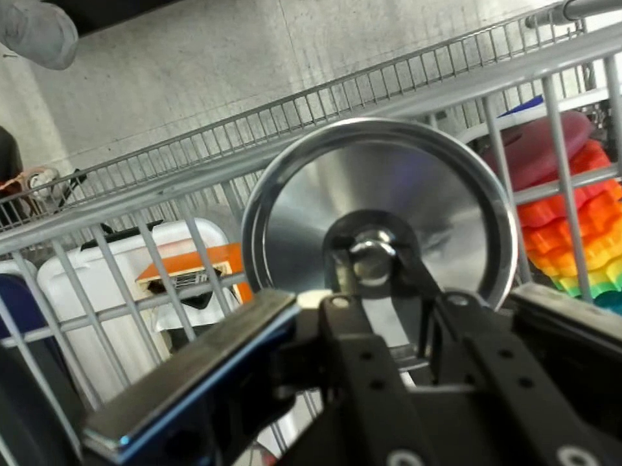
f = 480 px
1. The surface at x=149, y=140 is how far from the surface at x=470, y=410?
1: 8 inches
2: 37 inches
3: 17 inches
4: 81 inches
2: 37 inches
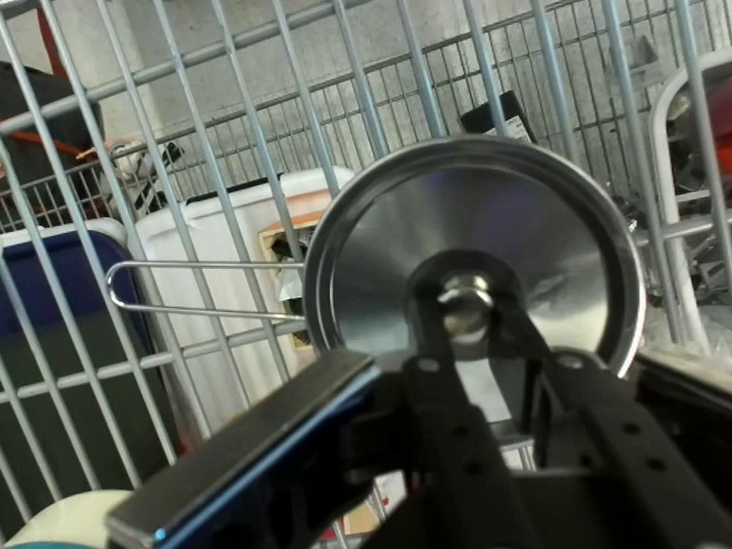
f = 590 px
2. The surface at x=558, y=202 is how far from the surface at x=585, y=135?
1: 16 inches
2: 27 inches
2: 27 inches
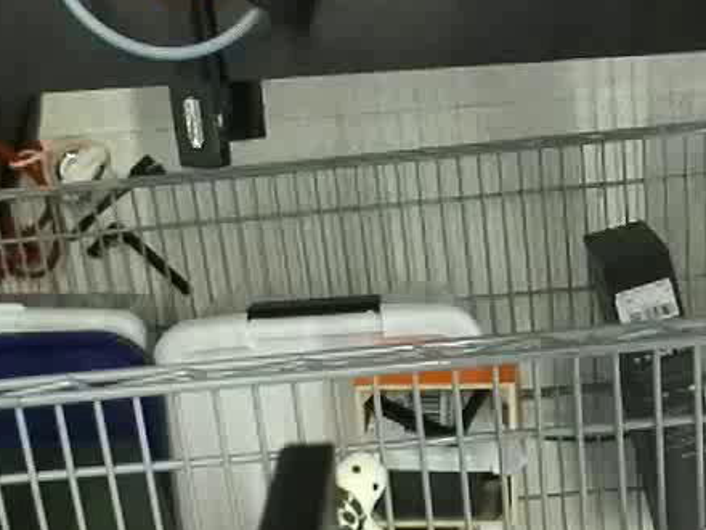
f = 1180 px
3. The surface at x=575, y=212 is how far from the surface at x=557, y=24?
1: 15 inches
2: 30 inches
2: 30 inches
